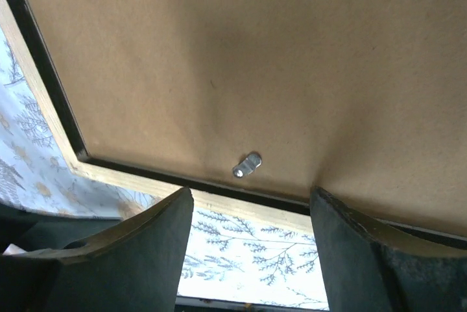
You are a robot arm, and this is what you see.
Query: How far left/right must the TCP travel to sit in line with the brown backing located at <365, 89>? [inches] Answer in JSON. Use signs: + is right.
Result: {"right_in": 1.9}
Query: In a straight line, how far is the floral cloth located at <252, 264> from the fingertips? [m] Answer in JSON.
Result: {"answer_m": 0.098}
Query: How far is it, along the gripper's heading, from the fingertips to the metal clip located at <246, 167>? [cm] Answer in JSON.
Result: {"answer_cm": 1.5}
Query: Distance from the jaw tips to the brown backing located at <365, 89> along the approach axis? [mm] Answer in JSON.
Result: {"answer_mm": 14}
